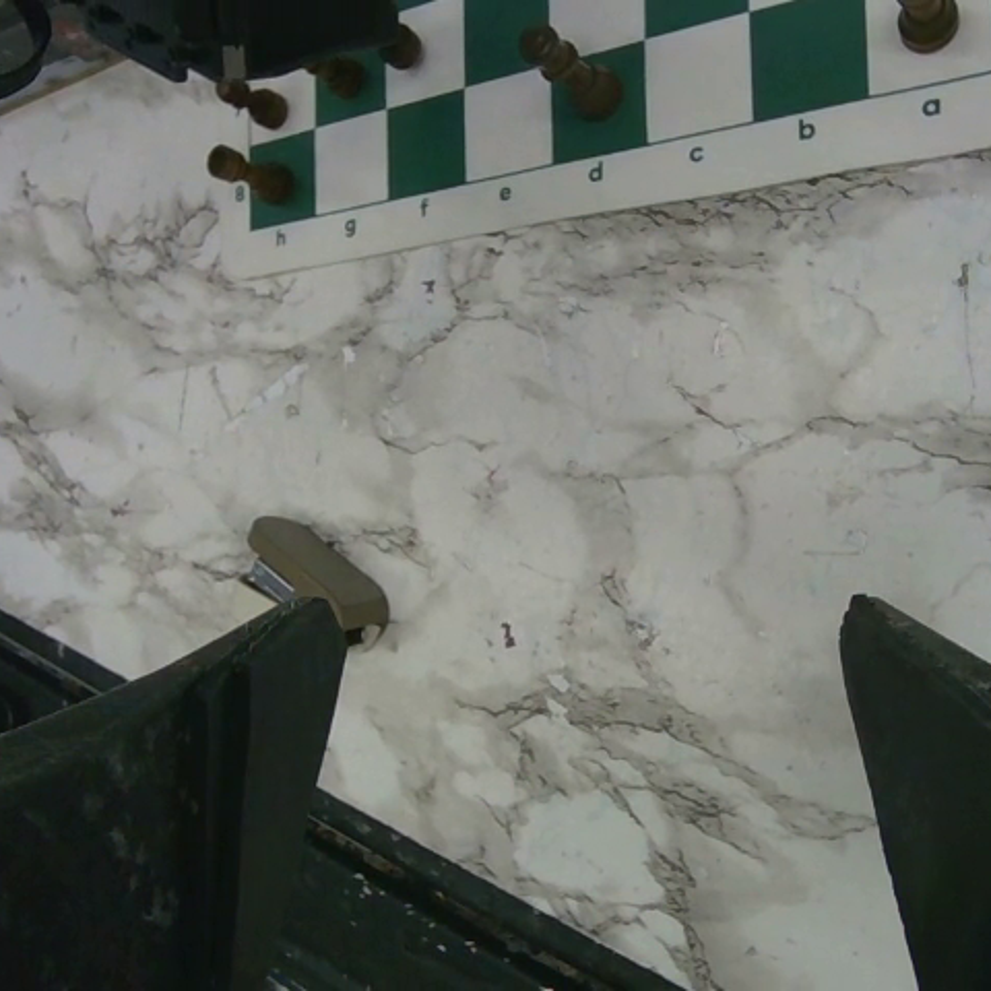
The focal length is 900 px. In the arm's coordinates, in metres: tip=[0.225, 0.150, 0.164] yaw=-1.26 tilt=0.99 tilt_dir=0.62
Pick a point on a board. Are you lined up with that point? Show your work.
Board: pixel (779, 91)
Where the gripper would land if it went straight down: (806, 580)
Error right in the image ≈ -0.004 m
Error up in the image ≈ 0.157 m
Image right, in the arm's axes = (cos(yaw), sin(yaw)) = (cos(-1.26), sin(-1.26)) = (0.306, -0.952)
Image up, in the arm's axes = (-sin(yaw), cos(yaw)) = (0.952, 0.306)
Move = error right × image right + error up × image up = -0.004 × (0.306, -0.952) + 0.157 × (0.952, 0.306) = (0.148, 0.052) m
Target = tip + move = (0.225, 0.150) + (0.148, 0.052) = (0.373, 0.202) m
Length of the move = √(0.148² + 0.052²) = 0.157 m
Lined up (within 0.02 m)? 0.157 ≥ 0.02, so no
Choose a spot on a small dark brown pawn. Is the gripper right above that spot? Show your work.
Small dark brown pawn: pixel (263, 104)
Where the gripper would land if it went straight down: (806, 580)
Error right in the image ≈ -0.219 m
Error up in the image ≈ 0.195 m
Image right, in the arm's axes = (cos(yaw), sin(yaw)) = (cos(-1.26), sin(-1.26)) = (0.306, -0.952)
Image up, in the arm's axes = (-sin(yaw), cos(yaw)) = (0.952, 0.306)
Move = error right × image right + error up × image up = -0.219 × (0.306, -0.952) + 0.195 × (0.952, 0.306) = (0.119, 0.268) m
Target = tip + move = (0.225, 0.150) + (0.119, 0.268) = (0.344, 0.418) m
Length of the move = √(0.119² + 0.268²) = 0.293 m
Lined up (within 0.02 m)? 0.293 ≥ 0.02, so no
